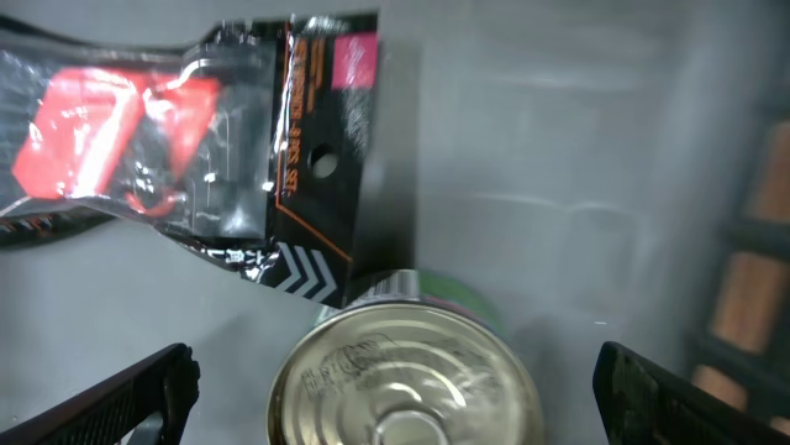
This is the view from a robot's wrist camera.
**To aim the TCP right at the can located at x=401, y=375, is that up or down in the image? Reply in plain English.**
In image space, the end effector points at the can located at x=401, y=375 after moving down.

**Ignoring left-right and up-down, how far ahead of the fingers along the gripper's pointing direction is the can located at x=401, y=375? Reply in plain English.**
The fingertips would come level with the can located at x=401, y=375 after a forward move of 12mm.

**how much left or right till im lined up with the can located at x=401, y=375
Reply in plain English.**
The lateral offset of the can located at x=401, y=375 from the gripper fingertips is 3mm to the right.

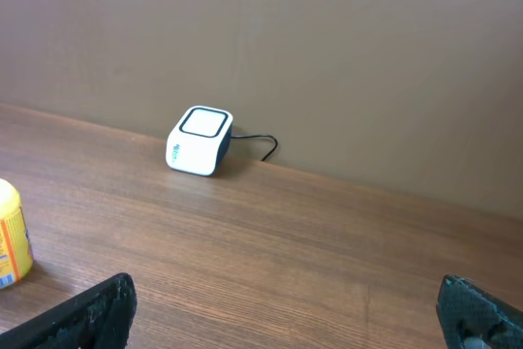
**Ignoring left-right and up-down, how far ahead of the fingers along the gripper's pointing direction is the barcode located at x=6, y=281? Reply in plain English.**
The fingertips would come level with the barcode located at x=6, y=281 after a forward move of 142mm.

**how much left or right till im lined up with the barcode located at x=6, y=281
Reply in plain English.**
The lateral offset of the barcode located at x=6, y=281 from the gripper fingertips is 255mm to the left.

